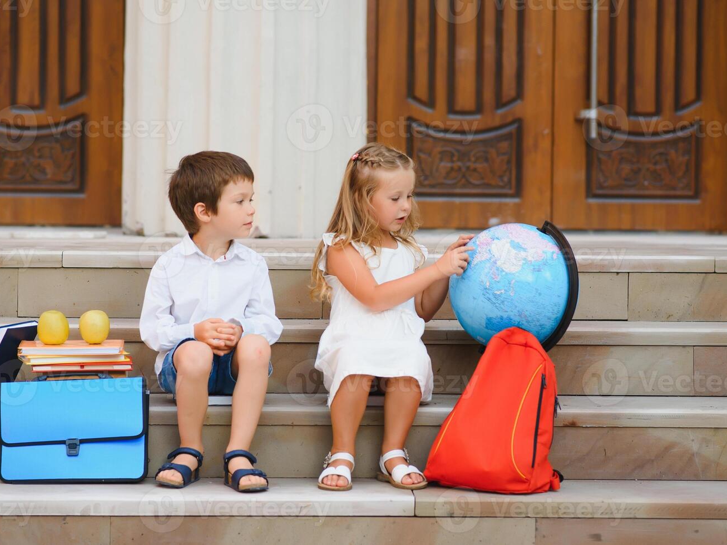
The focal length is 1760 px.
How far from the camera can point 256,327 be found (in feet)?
20.3

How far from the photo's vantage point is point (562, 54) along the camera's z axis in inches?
413

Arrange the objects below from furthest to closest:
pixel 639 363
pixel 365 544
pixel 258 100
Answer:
1. pixel 258 100
2. pixel 639 363
3. pixel 365 544

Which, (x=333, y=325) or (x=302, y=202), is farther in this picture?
(x=302, y=202)

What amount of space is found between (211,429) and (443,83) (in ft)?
15.6

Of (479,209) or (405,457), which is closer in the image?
(405,457)

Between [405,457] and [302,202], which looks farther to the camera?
[302,202]

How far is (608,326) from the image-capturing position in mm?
6892

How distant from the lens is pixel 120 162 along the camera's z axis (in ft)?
34.1

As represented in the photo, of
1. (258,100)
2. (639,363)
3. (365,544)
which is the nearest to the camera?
(365,544)

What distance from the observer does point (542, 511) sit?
546 centimetres

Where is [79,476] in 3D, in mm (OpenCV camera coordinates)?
(-923, 662, 5707)

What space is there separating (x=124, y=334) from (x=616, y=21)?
4820 mm

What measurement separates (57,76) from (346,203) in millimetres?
4569

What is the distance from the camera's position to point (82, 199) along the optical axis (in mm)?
10446

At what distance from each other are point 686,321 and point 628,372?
579 mm

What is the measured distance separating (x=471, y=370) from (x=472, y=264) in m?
0.93

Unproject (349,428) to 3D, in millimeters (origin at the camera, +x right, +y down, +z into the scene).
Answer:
(-48, 523, 5902)

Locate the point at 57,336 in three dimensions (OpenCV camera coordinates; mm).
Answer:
(-1038, 218, 5967)

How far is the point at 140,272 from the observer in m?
7.17

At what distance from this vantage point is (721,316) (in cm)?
720

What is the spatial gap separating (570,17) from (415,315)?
4595mm

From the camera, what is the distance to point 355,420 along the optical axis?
591cm
